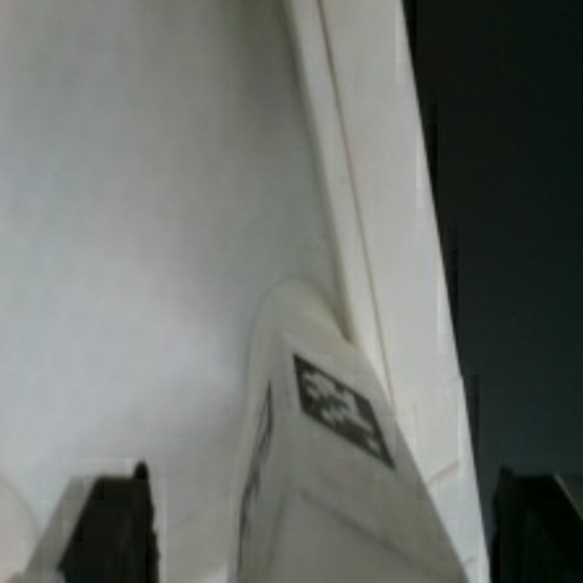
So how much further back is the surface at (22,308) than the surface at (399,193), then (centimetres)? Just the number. 2.0
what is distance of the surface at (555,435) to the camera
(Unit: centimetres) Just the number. 16.0
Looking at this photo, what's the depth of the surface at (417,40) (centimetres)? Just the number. 13.7
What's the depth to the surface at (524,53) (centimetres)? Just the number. 14.0
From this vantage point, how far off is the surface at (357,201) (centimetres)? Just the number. 11.4
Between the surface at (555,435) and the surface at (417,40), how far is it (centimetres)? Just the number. 10.2
